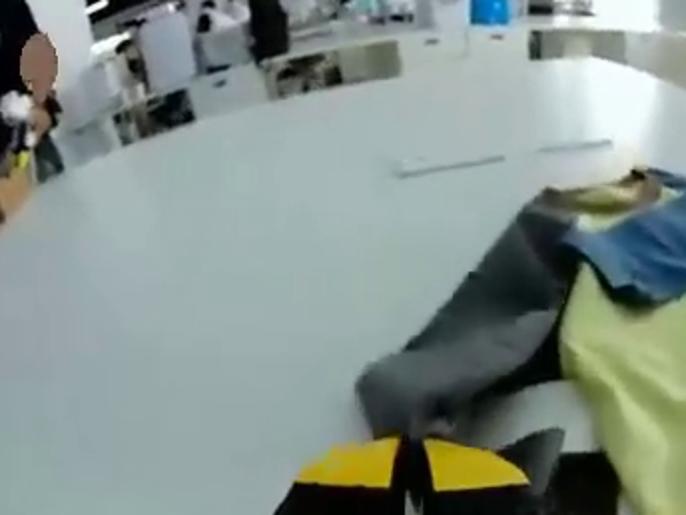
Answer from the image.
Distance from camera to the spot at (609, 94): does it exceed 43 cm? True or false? True
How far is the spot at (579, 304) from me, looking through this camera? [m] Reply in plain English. From the lens, the spot at (579, 304) is about 0.223 m away.
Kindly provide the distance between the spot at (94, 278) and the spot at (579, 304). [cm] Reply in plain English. distance from the spot at (94, 278) to the spot at (579, 304) is roughly 47.6 cm
